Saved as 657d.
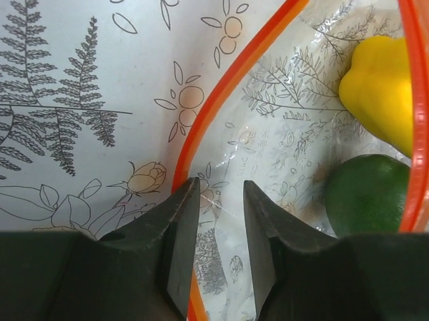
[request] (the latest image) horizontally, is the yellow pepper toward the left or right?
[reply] right
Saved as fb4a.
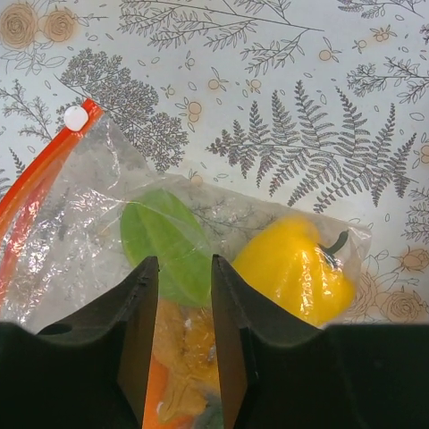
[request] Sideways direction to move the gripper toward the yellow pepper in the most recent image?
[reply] right
